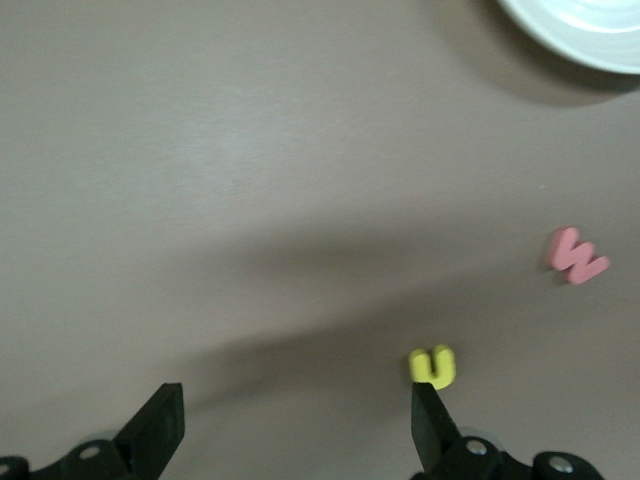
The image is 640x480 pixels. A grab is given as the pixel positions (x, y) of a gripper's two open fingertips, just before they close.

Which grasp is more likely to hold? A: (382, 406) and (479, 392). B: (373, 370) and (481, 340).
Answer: B

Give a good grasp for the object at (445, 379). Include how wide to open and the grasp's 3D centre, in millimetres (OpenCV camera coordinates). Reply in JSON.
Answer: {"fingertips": [[382, 371], [475, 356]], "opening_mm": 58, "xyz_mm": [64, 72, 233]}

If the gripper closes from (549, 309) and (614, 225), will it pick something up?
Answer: Yes

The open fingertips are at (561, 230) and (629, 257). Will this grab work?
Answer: No

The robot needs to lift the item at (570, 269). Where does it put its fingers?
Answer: [[544, 287], [595, 227]]

